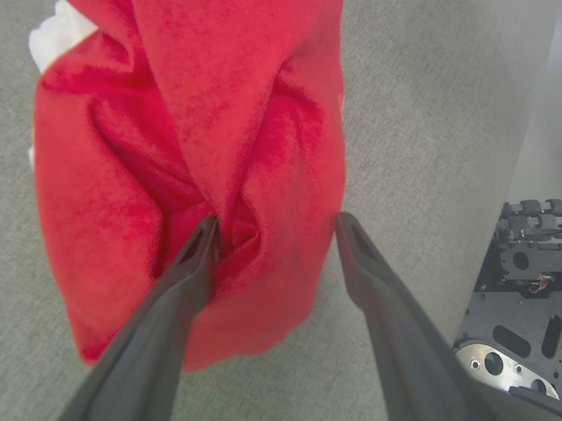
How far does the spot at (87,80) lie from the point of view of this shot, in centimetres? 9.8 cm
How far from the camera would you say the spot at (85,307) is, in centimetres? 9.9 cm
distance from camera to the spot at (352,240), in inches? 3.5 in
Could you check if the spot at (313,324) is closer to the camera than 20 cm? yes
